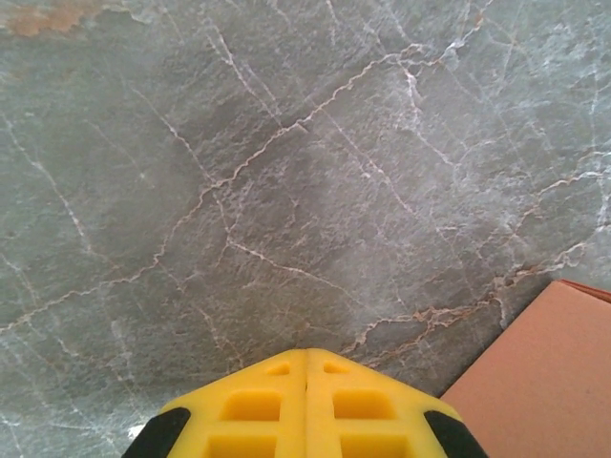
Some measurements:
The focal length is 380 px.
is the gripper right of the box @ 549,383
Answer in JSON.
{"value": false}
